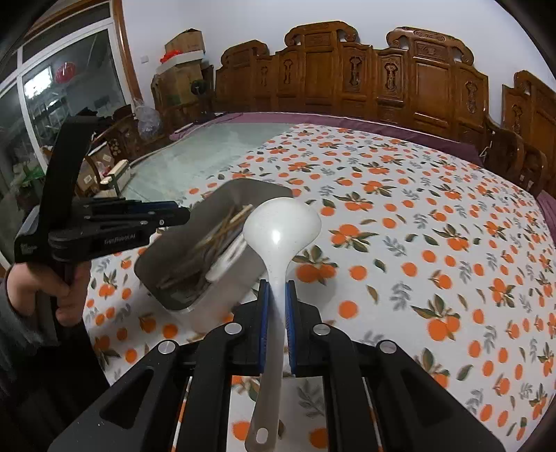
Quick one: point 216,345 nearer the lens than the white ladle at 278,236?
A: Yes
B: No
A
how far away is point 105,164 from the camera in this shot
A: 22.0in
B: 5.5in
C: 11.0in
D: 44.3in
D
Out of point 335,336 and point 324,81, which one is the farther away?
A: point 324,81
B: point 335,336
A
Tell me: point 240,221 or point 266,64, which is nearer the camera?
A: point 240,221
B: point 266,64
A
Report the depth value at point 441,328.
A: 4.0in
B: 2.5in
C: 6.3in
C
